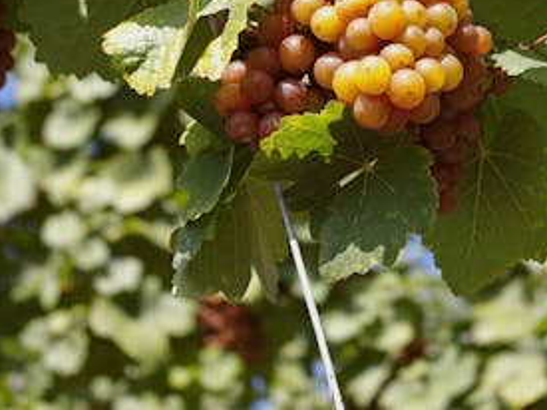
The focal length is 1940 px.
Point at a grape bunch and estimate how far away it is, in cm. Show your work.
Position in the image: (364, 44)
Opposite edges: (265, 14), (490, 84)
Span in the image = √((490 − 265)² + (84 − 14)²) = 236 px
Physical span ≈ 10.5 cm
Depth = focal length × physical span ÷ span in the image = 1940 × 10.5 ÷ 236 = 86.3 cm
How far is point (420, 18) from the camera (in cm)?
84.9
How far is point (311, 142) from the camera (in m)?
0.856
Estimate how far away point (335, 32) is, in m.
0.854
